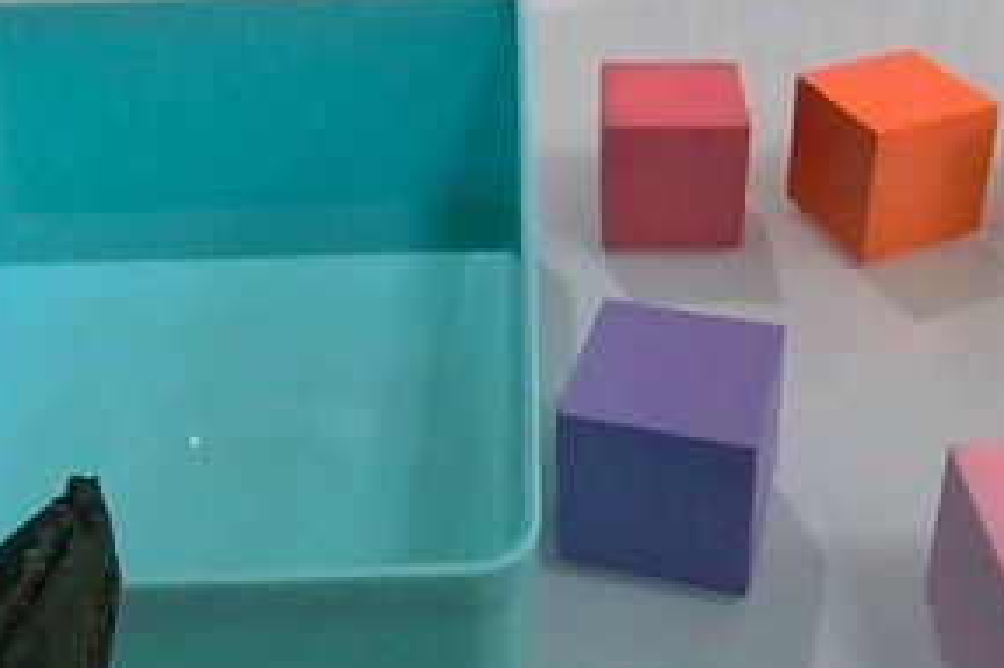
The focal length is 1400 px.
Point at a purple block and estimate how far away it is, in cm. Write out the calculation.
Location: (662, 438)
Edge pixels: (642, 578), (686, 312)
Apparent size = √((686 - 642)² + (578 - 312)²) = 270 px
Real size ≈ 8.1 cm
Distance from the camera = focal length × real size / apparent size = 1400 × 8.1 / 270 = 42.0 cm
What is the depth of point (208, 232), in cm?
59.8
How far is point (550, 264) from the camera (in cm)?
58.0
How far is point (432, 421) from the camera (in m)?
0.49
